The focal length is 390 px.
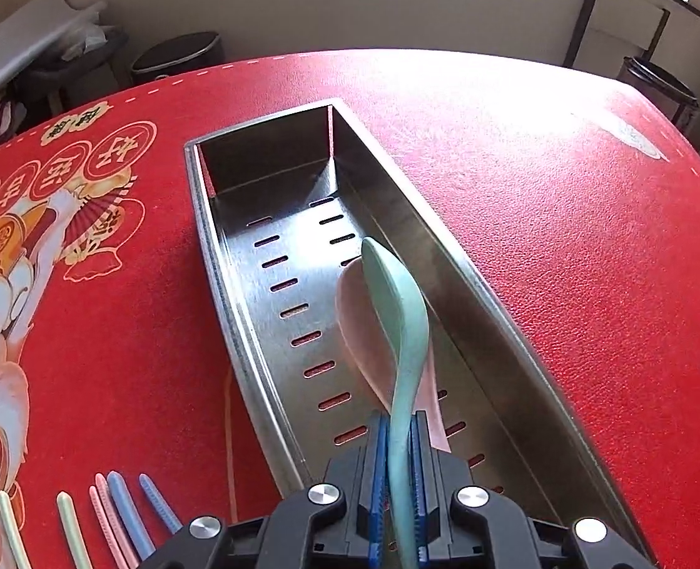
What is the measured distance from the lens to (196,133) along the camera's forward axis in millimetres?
277

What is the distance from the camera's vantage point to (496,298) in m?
0.135

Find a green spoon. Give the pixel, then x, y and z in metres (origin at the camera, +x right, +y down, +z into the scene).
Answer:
[403, 338], at (0.017, 0.017, 0.122)

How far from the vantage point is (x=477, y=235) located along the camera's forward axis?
0.681 ft

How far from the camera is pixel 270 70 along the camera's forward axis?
0.340 m

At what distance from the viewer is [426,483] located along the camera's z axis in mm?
81

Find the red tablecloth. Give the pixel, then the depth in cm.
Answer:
(587,256), 20.0 cm

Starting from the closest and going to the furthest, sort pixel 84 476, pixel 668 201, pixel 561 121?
pixel 84 476, pixel 668 201, pixel 561 121

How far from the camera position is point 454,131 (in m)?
0.268

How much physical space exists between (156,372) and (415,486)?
0.136 meters

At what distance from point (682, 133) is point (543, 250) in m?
1.114

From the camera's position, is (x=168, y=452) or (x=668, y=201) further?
(x=668, y=201)

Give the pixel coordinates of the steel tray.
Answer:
[249,344]

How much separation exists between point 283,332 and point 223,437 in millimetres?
55

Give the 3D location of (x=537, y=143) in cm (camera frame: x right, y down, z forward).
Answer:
(14.5, -11.6, 26.6)

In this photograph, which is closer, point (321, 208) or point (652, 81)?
point (321, 208)

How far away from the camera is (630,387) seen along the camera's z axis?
15.1 cm

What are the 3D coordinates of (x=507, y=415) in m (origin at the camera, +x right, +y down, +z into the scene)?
(0.063, 0.053, 0.140)

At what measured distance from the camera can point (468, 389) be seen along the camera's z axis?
0.156 metres

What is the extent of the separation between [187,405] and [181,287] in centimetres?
6.5
